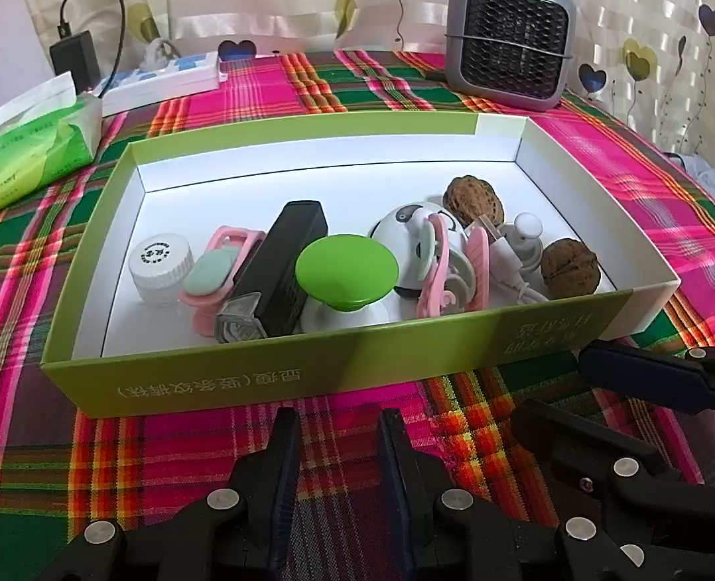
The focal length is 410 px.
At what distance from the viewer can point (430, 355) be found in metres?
0.128

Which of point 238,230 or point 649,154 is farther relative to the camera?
point 649,154

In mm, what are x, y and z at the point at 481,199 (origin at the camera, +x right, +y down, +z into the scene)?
(56, -41, 175)

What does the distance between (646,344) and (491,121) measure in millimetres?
157

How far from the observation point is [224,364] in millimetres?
109

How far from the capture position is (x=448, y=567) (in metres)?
0.062

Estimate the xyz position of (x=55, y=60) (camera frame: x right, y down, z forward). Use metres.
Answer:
(-0.299, -0.242, 0.279)

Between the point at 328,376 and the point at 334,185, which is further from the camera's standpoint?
the point at 334,185

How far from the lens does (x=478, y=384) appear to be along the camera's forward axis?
141 mm

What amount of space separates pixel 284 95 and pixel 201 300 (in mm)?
270

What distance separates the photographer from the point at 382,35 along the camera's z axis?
449 millimetres

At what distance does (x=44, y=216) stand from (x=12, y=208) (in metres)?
0.051

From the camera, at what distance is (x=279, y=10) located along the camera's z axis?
393 mm

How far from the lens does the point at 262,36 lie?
1.372ft

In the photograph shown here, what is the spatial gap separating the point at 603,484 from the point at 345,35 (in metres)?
0.519

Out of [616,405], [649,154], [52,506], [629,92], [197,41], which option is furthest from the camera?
[629,92]

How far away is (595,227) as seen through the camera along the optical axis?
0.619 ft
